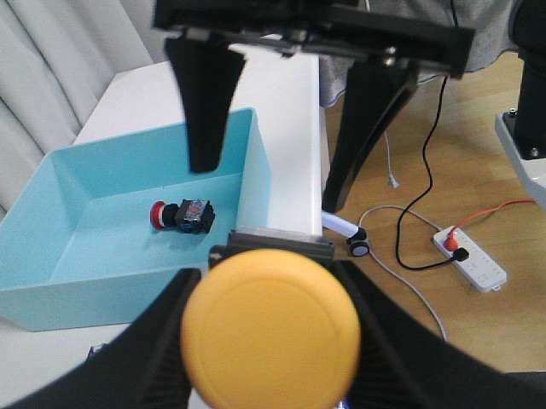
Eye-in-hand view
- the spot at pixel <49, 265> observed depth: 0.56 meters
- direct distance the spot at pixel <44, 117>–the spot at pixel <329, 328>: 0.79 meters
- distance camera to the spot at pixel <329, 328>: 0.09 meters
